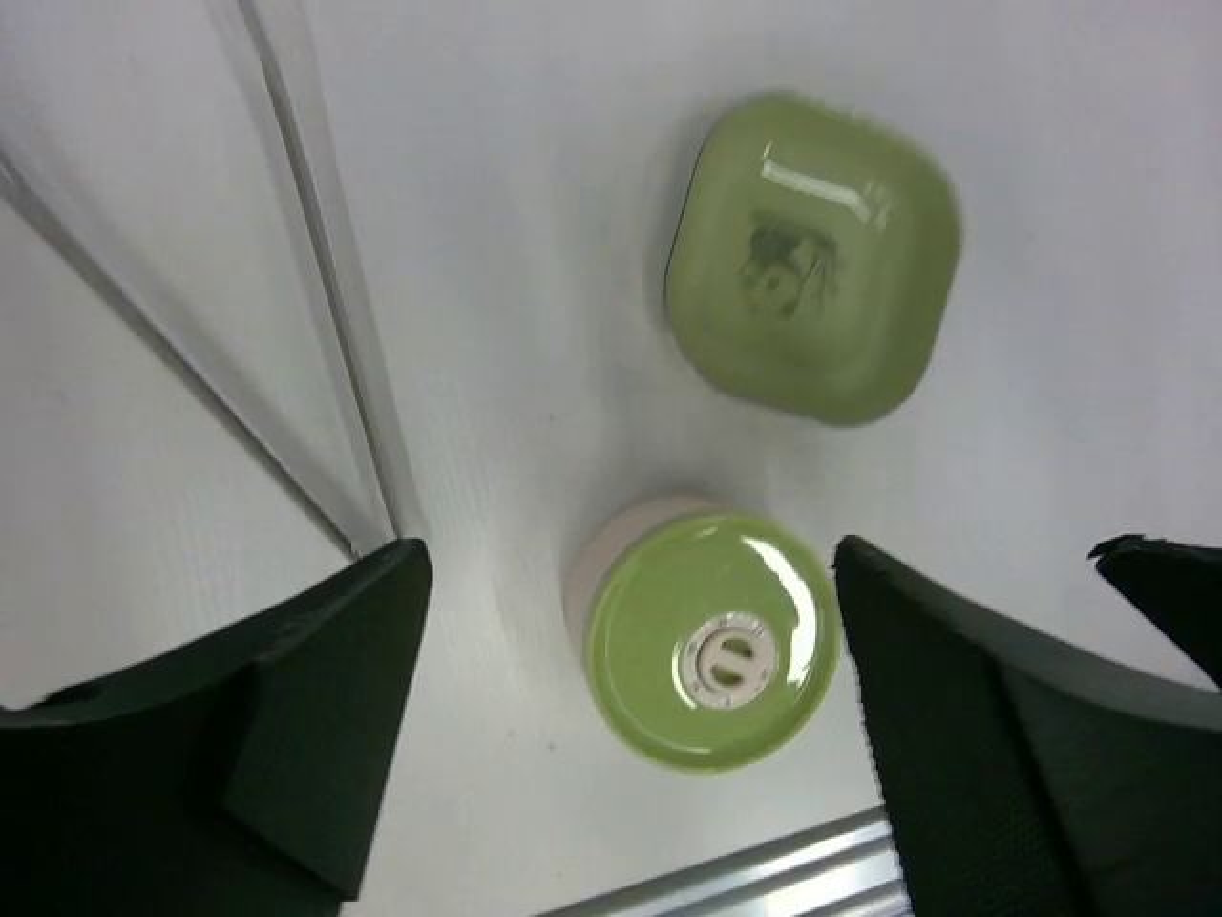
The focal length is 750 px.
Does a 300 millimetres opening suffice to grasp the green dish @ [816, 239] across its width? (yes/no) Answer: Yes
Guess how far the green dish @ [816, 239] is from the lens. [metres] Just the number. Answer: 0.398
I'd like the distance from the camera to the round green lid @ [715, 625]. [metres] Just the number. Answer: 0.319
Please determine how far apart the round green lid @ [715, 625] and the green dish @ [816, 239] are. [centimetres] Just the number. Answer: 21.4
